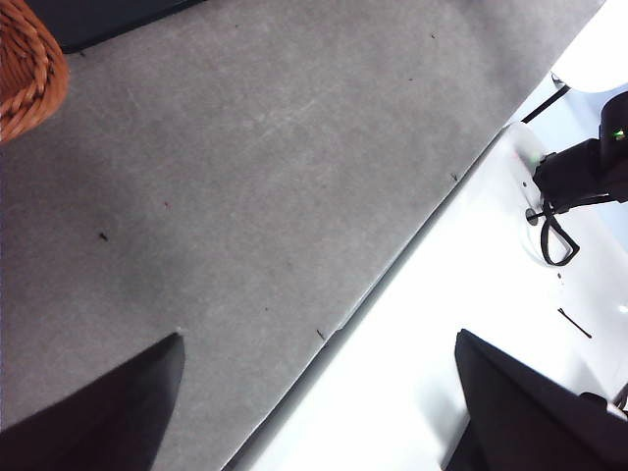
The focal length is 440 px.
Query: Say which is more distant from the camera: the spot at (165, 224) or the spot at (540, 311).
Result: The spot at (540, 311)
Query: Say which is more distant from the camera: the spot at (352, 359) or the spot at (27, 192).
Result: The spot at (352, 359)
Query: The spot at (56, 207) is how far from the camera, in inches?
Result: 10.3 inches
